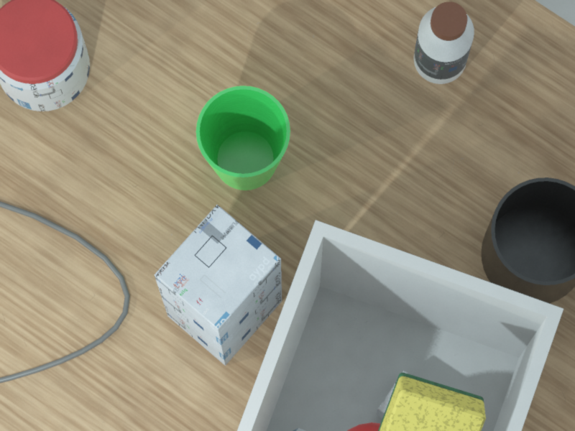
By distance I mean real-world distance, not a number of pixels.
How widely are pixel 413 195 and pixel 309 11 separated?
0.19 m

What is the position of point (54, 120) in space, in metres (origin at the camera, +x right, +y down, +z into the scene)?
(-0.202, -0.083, 1.988)

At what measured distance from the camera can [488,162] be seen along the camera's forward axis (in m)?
1.98

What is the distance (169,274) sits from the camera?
1.76 m

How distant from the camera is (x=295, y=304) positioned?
1.73 meters

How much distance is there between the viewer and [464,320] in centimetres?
186.8

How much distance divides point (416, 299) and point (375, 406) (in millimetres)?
128

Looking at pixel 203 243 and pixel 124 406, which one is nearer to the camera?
pixel 203 243

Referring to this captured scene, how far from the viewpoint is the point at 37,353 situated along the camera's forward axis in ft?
6.38

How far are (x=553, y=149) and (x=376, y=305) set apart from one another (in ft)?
0.68

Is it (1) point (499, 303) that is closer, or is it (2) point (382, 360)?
(1) point (499, 303)

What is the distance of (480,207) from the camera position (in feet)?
6.47

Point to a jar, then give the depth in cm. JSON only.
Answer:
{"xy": [41, 54], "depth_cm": 189.9}

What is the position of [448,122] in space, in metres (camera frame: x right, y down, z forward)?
(0.140, -0.081, 1.987)

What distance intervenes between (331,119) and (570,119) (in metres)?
0.21

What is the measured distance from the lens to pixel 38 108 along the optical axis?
6.474 ft

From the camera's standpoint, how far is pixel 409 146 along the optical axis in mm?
1983

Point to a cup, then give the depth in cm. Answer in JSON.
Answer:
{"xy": [243, 136], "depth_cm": 198.1}
